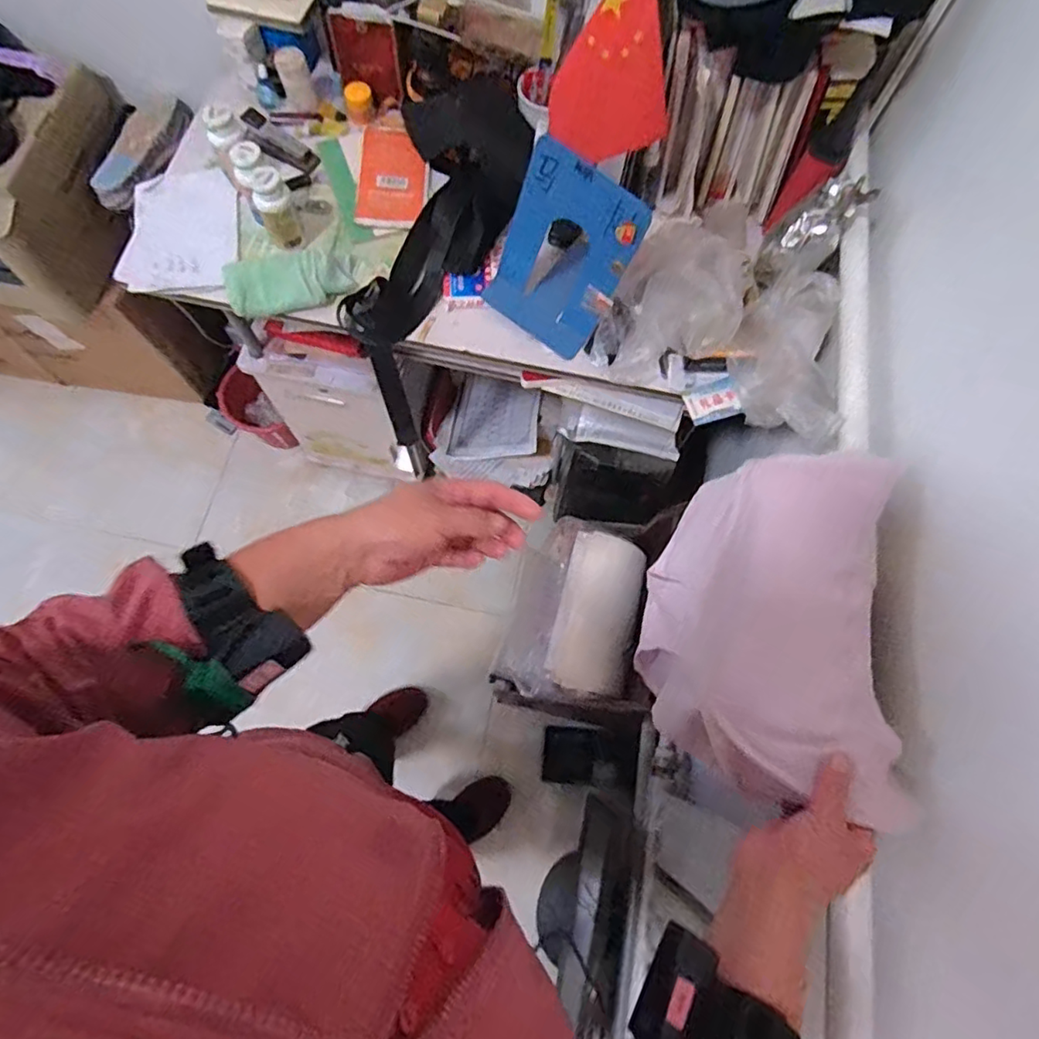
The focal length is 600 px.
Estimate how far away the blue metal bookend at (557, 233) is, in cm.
76.3
